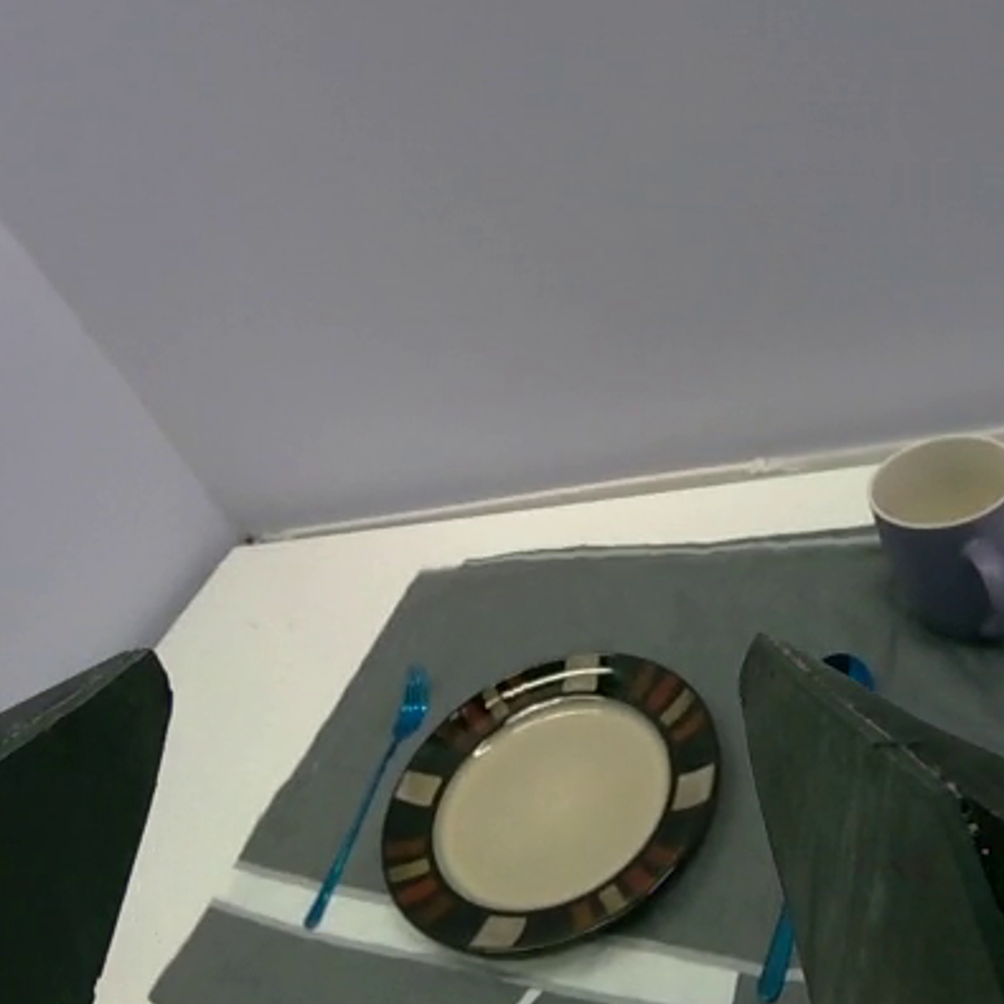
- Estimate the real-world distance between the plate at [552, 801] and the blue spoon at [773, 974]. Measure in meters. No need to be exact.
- 0.18 m.
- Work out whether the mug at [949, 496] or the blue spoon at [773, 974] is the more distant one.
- The mug.
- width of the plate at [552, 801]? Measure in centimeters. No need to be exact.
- 22 cm.
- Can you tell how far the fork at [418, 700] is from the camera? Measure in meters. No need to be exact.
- 0.77 m.
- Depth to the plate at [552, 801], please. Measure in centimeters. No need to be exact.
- 62 cm.
